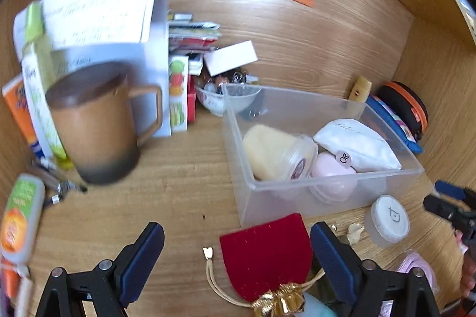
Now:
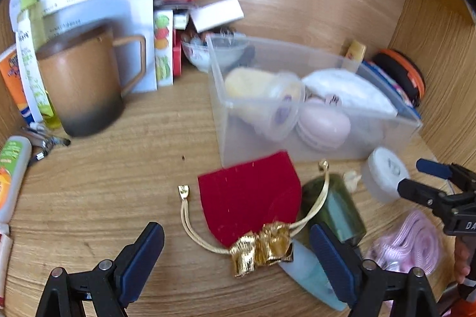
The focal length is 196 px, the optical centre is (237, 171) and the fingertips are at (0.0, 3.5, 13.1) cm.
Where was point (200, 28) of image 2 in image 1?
[214, 73]
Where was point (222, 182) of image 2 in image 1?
[242, 243]
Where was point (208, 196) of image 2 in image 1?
[230, 255]
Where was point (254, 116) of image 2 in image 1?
[271, 183]
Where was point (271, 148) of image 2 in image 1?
[286, 209]
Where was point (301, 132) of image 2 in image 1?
[313, 188]
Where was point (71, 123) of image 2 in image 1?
[88, 173]
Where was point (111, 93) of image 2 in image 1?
[128, 145]
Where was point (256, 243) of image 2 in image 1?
[274, 299]
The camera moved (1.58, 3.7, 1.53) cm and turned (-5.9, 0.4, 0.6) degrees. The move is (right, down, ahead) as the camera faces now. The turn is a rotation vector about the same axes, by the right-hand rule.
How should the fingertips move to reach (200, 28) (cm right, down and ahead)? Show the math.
In image 1: (214, 73)
Lens distortion: too large to triangulate
Depth by eye ≈ 21.6 cm
Right of the camera ≈ -5.1 cm
Down from the camera ≈ -19.8 cm
From the fingertips = (right, down, depth) - fingertips = (-5.1, -19.8, 21.6) - (0.0, 3.5, 13.1) = (-5.1, -23.3, 8.5) cm
Between the fingers? no
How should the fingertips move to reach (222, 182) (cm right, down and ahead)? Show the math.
In image 1: (242, 243)
Lens distortion: too large to triangulate
Depth by eye ≈ 15.4 cm
Right of the camera = (x - centre x) * depth / focal length = (222 - 237) * 15.4 / 196 = -1.2 cm
Down from the camera = (y - centre y) * depth / focal length = (182 - 171) * 15.4 / 196 = 0.9 cm
From the fingertips = (right, down, depth) - fingertips = (-1.2, 0.9, 15.4) - (0.0, 3.5, 13.1) = (-1.2, -2.6, 2.3) cm
Between the fingers? no
